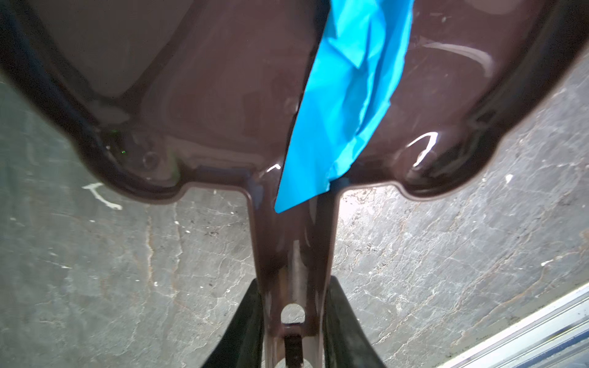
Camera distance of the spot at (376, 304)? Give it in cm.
Around 18.2 cm.
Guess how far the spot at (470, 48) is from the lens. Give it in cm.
7.3 cm from the camera.
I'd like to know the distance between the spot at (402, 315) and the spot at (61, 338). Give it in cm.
They're about 31.7 cm apart.
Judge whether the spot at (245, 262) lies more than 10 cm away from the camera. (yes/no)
Yes
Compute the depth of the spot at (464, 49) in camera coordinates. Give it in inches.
About 2.9 in.
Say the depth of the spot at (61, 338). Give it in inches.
That's 7.6 in.
